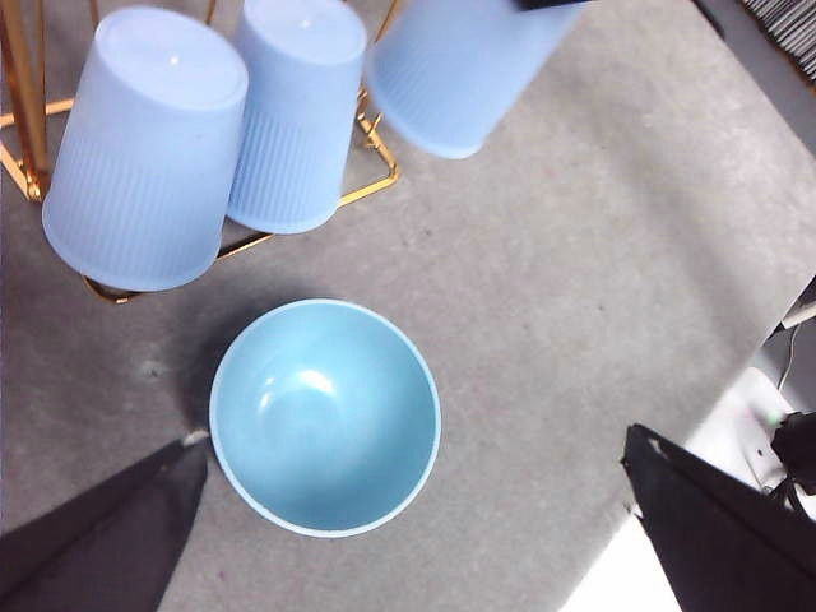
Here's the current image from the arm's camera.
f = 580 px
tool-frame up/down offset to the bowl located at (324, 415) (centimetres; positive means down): 10.8
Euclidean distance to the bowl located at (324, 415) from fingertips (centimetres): 22.7
